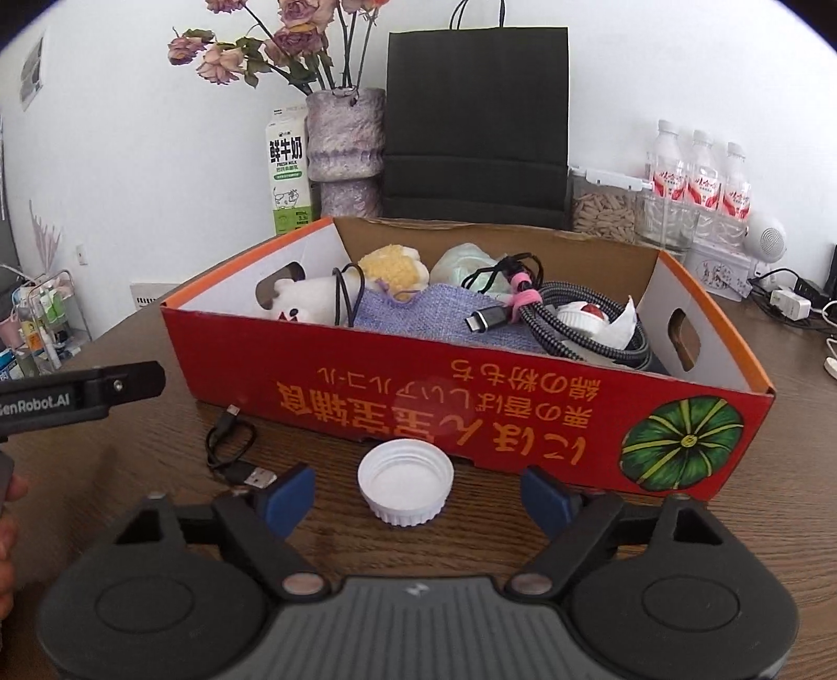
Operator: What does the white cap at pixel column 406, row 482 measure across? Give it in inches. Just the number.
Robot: 1.6
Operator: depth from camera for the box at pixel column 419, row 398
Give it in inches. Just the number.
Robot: 6.7
